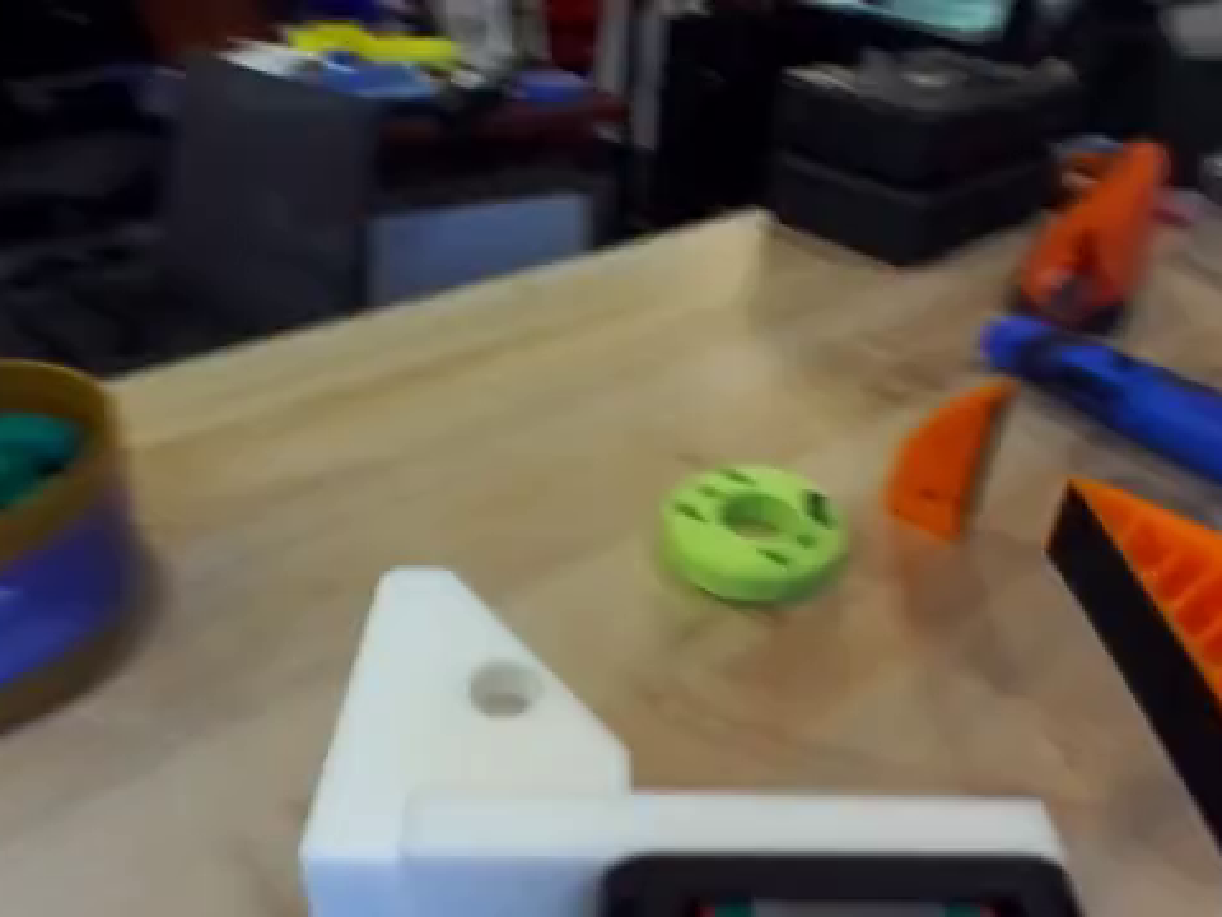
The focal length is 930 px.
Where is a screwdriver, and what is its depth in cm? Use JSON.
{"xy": [1220, 434], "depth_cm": 50.1}
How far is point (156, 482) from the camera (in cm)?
48.9
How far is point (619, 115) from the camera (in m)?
1.613
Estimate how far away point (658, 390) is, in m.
0.588
